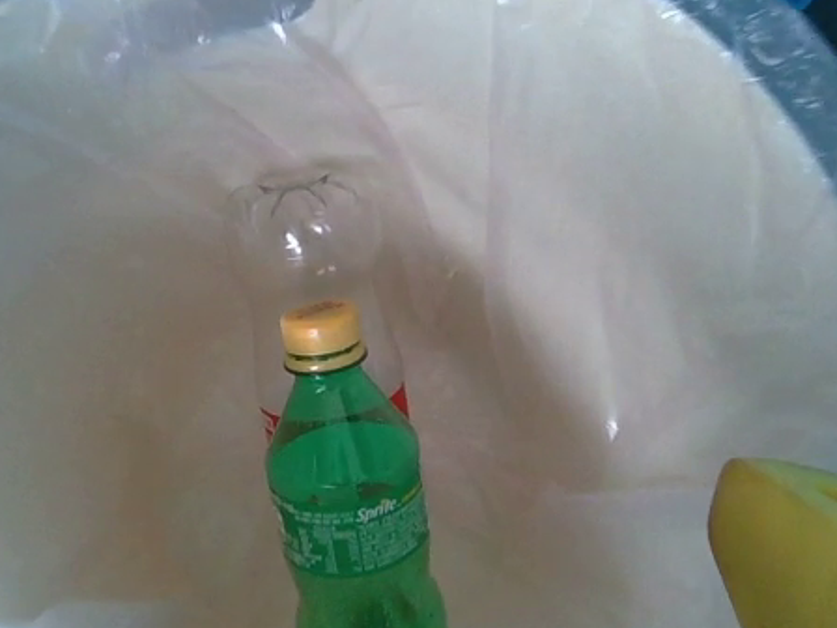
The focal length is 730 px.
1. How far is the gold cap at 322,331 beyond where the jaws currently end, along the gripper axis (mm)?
I'd say 158 mm.
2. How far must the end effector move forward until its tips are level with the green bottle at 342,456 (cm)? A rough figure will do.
Around 14 cm to go.
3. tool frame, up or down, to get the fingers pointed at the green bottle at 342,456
Go down.
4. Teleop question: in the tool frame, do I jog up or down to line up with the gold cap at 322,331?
It's down.
